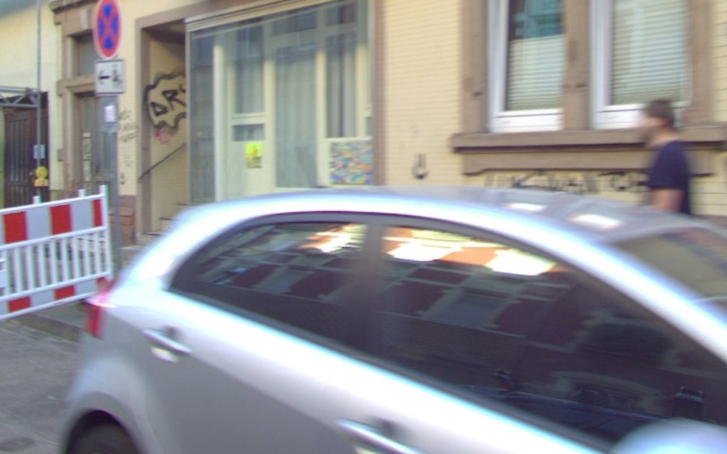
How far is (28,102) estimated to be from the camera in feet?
45.7

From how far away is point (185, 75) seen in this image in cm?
1065

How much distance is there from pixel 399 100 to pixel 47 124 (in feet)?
25.8

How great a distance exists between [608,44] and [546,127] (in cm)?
85

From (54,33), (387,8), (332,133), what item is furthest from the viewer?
(54,33)

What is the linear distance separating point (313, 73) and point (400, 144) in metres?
2.35

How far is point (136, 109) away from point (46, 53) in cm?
289

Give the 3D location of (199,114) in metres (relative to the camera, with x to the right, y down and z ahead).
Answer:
(-2.30, -1.54, 9.99)

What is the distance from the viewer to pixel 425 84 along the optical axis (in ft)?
22.3

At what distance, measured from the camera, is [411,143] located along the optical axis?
700 centimetres

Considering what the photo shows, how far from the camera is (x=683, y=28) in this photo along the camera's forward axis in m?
5.63

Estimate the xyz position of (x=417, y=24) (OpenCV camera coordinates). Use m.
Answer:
(0.53, -1.90, 6.81)

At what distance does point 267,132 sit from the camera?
937cm

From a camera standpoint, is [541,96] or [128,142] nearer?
[541,96]

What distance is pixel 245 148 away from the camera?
9673mm

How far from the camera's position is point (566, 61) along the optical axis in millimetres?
6276

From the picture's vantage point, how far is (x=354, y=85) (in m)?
8.47

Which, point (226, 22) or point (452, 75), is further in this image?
point (226, 22)

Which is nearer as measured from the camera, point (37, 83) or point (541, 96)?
point (541, 96)

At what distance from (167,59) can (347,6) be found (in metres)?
3.27

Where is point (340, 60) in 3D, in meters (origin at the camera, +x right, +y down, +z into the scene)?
(-0.28, -1.98, 8.68)

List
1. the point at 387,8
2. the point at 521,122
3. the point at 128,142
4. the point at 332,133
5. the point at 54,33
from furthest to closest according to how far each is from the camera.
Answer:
the point at 54,33 > the point at 128,142 > the point at 332,133 > the point at 387,8 > the point at 521,122

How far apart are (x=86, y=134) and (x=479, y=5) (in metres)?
7.65
